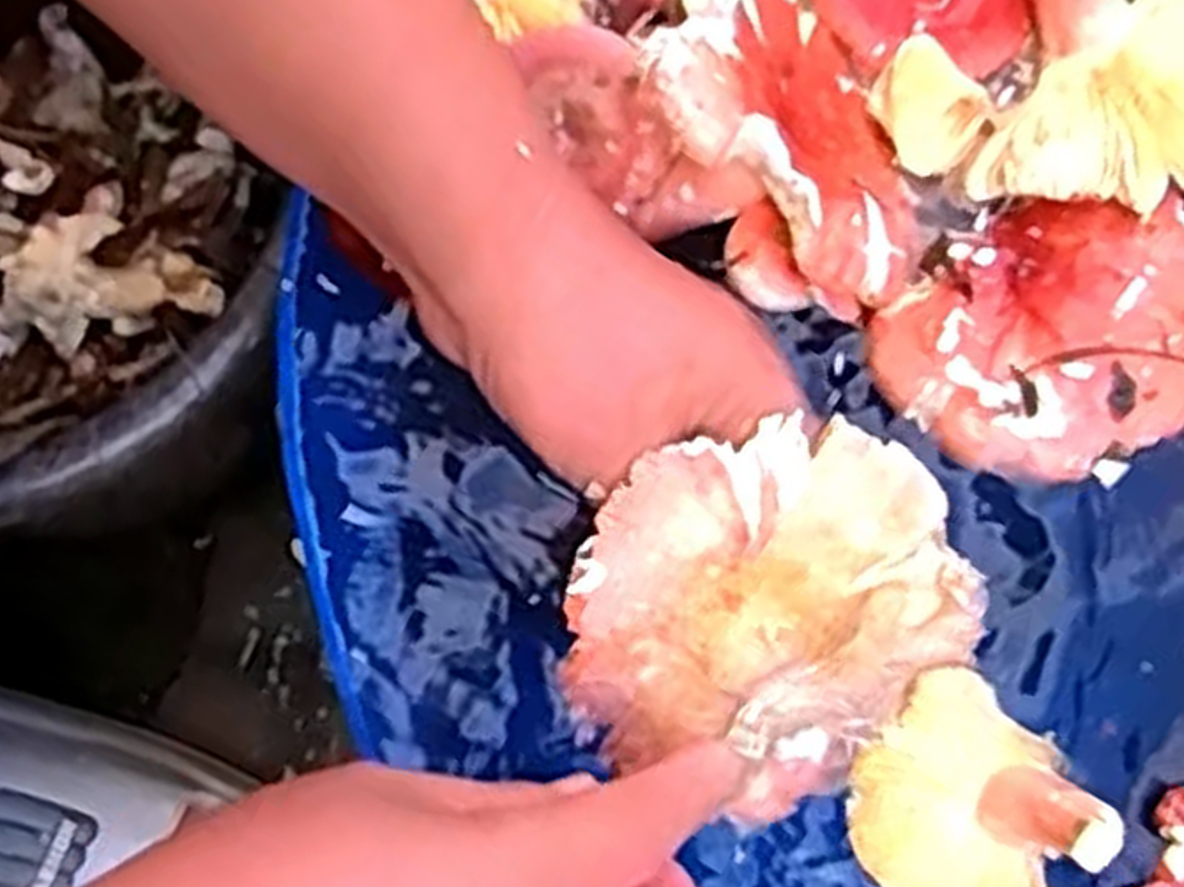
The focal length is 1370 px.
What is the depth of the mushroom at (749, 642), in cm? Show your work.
Edges: (564, 616), (983, 616)
True span ~ 11.3 cm
Apparent span = 983 - 564 = 419 px
Distance from the camera = focal length * true span / apparent span = 1370 * 11.3 / 419 = 36.9 cm
